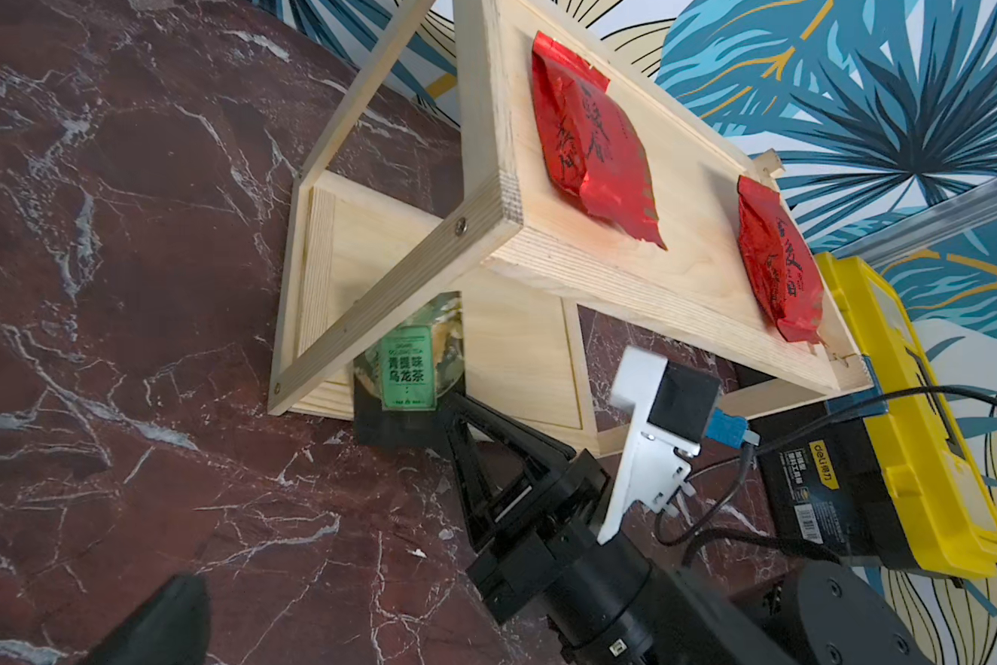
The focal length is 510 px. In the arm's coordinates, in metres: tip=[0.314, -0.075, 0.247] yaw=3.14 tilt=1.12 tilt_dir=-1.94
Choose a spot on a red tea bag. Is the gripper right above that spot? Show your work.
Red tea bag: pixel (594, 155)
Where the gripper would land: (157, 612)
Gap right in the picture ~ 0.084 m
Gap up in the picture ~ 0.154 m
Picture right, in the arm's axes = (cos(yaw), sin(yaw)) = (cos(3.14), sin(3.14)) = (-1.000, 0.002)
Picture up, in the arm's axes = (-sin(yaw), cos(yaw)) = (-0.002, -1.000)
Move = gap right * picture right + gap up * picture up = 0.084 * (-1.000, 0.002) + 0.154 * (-0.002, -1.000) = (-0.084, -0.154) m
Goal = tip + move = (0.314, -0.075) + (-0.084, -0.154) = (0.230, -0.229) m
Length of the move = sqrt((-0.084)**2 + (-0.154)**2) = 0.175 m
Lined up (within 0.02 m)? 0.175 >= 0.02, so no
